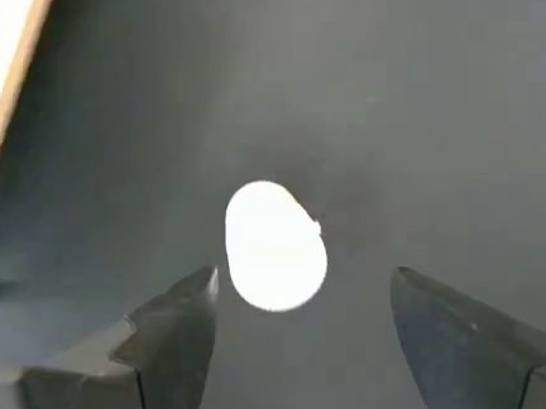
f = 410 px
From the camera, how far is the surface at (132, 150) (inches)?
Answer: 6.5 in or so.
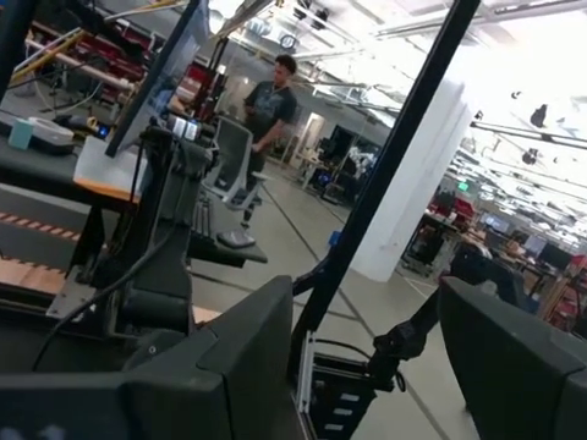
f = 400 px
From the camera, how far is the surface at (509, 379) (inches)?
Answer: 2.6 in or so.
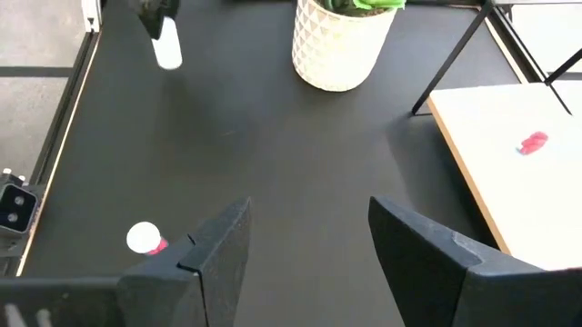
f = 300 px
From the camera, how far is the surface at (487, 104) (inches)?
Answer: 16.1 in or so.
